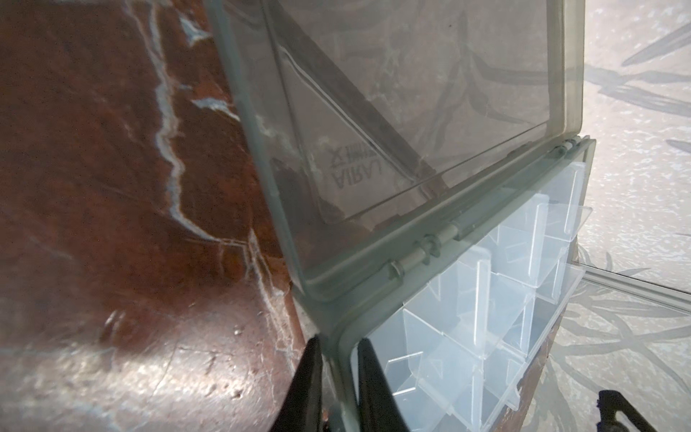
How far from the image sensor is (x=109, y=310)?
78 mm

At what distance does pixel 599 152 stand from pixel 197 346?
0.566 m

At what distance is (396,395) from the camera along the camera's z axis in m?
0.151

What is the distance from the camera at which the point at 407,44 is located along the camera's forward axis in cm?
13.0

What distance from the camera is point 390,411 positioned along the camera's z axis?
61 millimetres

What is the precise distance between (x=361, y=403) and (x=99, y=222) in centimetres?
9.1

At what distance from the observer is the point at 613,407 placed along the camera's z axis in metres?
0.233

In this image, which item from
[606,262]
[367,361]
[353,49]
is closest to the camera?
[367,361]

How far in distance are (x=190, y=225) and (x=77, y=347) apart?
0.046m

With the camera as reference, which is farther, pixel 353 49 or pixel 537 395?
pixel 537 395

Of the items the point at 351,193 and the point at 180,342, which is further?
the point at 351,193

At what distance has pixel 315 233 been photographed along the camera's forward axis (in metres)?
0.119

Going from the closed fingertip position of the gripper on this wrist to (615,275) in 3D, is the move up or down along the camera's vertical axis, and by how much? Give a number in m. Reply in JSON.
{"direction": "down", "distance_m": 0.096}

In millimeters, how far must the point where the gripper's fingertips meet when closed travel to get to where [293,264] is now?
42

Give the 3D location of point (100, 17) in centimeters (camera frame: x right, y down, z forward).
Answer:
(-6.5, -5.0, 6.5)

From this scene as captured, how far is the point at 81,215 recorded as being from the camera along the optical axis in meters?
0.070

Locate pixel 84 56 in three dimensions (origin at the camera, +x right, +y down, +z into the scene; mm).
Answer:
(-69, -40, 64)

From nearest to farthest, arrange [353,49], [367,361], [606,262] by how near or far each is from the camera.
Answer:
[367,361] → [353,49] → [606,262]

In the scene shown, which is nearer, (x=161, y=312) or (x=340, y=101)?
(x=161, y=312)

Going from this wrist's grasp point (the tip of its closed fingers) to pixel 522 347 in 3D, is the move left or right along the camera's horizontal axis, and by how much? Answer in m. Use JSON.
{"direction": "right", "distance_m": 0.146}

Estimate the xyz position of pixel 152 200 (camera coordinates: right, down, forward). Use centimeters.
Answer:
(-6.3, -0.4, 7.9)

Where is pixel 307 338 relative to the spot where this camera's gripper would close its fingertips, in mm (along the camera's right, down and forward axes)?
(-19, 11, 35)

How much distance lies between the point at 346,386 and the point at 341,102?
0.109 metres

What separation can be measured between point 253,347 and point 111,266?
2.48 inches

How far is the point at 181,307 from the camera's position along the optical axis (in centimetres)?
9.0

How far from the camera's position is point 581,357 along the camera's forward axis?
24.23 inches

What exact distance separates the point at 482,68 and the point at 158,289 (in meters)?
0.223
